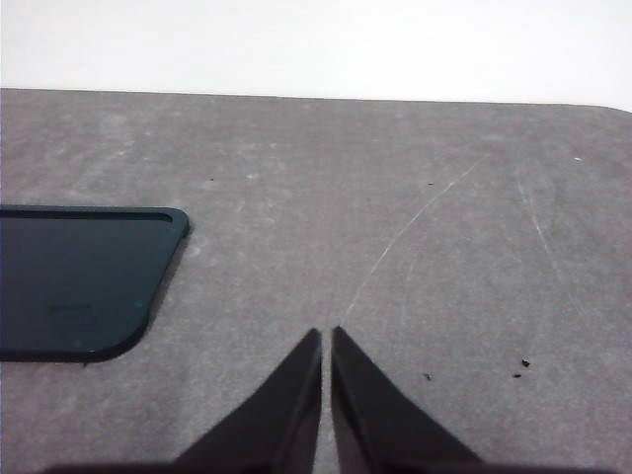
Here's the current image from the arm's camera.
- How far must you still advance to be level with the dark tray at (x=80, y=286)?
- 16.5 centimeters
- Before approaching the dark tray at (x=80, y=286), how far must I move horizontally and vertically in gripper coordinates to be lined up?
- left: 16.4 centimeters / down: 6.9 centimeters
